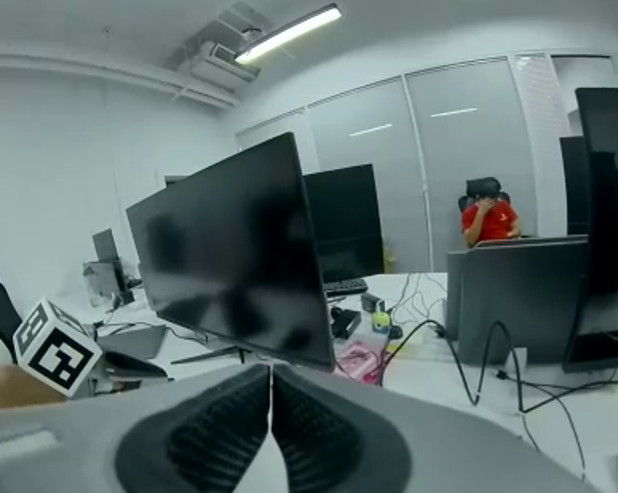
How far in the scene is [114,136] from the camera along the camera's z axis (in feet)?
6.44

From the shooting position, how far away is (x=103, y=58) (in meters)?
1.44

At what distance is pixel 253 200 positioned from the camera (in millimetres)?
349

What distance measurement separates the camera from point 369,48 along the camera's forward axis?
8.056 ft

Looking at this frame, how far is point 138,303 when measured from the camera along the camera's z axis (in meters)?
1.08

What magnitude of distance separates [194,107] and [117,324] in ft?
11.05

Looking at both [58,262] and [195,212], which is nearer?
[195,212]

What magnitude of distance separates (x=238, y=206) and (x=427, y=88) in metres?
3.02

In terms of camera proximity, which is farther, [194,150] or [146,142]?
[194,150]

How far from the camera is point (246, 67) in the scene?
2891 millimetres

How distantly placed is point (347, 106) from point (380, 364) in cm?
301.9

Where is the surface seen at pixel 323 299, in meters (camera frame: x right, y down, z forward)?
(0.021, 0.076, 0.343)

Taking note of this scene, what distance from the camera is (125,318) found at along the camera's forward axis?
36.56 inches

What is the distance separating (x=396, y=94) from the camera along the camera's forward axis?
2.50m

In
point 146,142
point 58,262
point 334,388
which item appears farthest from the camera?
point 146,142

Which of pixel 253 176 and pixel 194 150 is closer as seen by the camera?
pixel 253 176

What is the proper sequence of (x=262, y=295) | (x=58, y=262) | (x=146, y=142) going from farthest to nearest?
(x=146, y=142) → (x=58, y=262) → (x=262, y=295)

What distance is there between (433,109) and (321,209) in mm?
2541

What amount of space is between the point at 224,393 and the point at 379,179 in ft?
9.75

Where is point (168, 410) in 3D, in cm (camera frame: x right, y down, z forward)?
(-4.2, 5.2, 5.8)

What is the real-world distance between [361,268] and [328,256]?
124 mm

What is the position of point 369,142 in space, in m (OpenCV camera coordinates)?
(0.742, -1.223, 2.740)

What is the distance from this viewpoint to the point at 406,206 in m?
2.74
